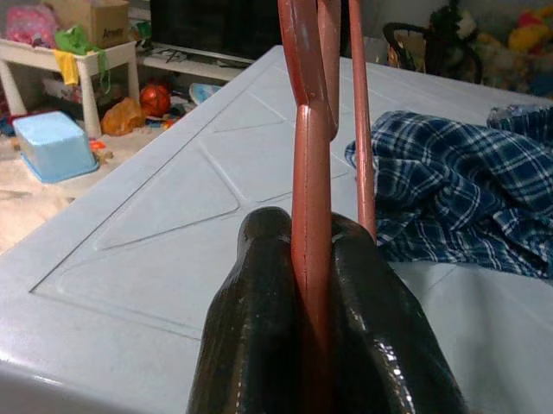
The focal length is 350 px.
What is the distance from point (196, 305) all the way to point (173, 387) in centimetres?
3.9

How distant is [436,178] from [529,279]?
0.085 metres

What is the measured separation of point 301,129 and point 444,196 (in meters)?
0.179

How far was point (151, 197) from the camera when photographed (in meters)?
0.231

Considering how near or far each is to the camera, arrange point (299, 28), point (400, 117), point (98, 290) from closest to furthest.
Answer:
point (299, 28) < point (98, 290) < point (400, 117)

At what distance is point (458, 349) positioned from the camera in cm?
17.1

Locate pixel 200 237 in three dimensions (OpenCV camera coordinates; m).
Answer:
(-0.046, 0.019, 0.206)

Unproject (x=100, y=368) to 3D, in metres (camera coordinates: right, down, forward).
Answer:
(-0.069, 0.063, 0.136)

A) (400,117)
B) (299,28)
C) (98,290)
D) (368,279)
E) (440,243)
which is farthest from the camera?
(400,117)

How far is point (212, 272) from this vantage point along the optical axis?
18.6 centimetres

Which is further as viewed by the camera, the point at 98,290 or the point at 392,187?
the point at 392,187

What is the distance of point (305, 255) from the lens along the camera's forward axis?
0.226ft

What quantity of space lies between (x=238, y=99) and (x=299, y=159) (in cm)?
37.2

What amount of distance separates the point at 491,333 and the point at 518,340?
0.55 inches

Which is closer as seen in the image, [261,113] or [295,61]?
[295,61]

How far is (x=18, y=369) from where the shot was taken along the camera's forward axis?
0.133m

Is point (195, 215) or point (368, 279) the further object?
point (195, 215)

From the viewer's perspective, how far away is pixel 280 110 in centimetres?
41.6

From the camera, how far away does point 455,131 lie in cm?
24.4

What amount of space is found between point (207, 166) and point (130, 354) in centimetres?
16.3

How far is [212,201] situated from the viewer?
0.239 meters

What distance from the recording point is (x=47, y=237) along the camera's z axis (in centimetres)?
18.6

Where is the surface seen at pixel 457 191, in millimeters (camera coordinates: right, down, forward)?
(119, -10, 235)
